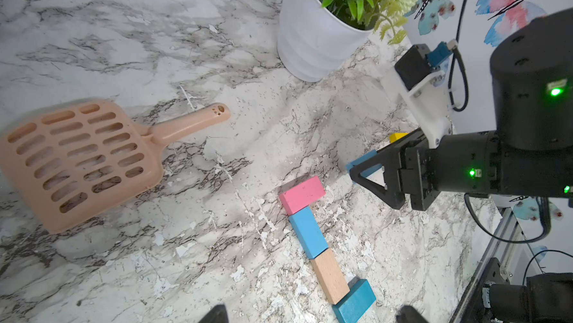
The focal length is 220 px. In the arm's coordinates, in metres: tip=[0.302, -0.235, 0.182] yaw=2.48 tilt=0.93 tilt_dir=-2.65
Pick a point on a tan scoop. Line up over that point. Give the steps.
Tan scoop: pixel (83, 160)
Spot straight below the gripper: (237, 292)
Error right in the image ≈ -0.144 m
Error up in the image ≈ 0.102 m
Image right, in the arm's axes = (cos(yaw), sin(yaw)) = (cos(2.48), sin(2.48)) = (-0.789, 0.614)
Image up, in the arm's axes = (-sin(yaw), cos(yaw)) = (-0.614, -0.789)
Move = error right × image right + error up × image up = -0.144 × (-0.789, 0.614) + 0.102 × (-0.614, -0.789) = (0.051, -0.169) m
Goal = tip + move = (0.302, -0.235) + (0.051, -0.169) = (0.353, -0.404) m
Length of the move = √(0.051² + (-0.169)²) = 0.177 m
Lined up before moving (within 0.02 m)? 0.177 ≥ 0.02, so no
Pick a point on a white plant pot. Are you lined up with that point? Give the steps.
White plant pot: pixel (317, 43)
Spot straight below the gripper: (237, 292)
Error right in the image ≈ 0.053 m
Error up in the image ≈ 0.282 m
Image right, in the arm's axes = (cos(yaw), sin(yaw)) = (cos(2.48), sin(2.48)) = (-0.789, 0.614)
Image up, in the arm's axes = (-sin(yaw), cos(yaw)) = (-0.614, -0.789)
Move = error right × image right + error up × image up = 0.053 × (-0.789, 0.614) + 0.282 × (-0.614, -0.789) = (-0.215, -0.190) m
Goal = tip + move = (0.302, -0.235) + (-0.215, -0.190) = (0.087, -0.425) m
Length of the move = √((-0.215)² + (-0.190)²) = 0.287 m
Lined up (within 0.02 m)? 0.287 ≥ 0.02, so no
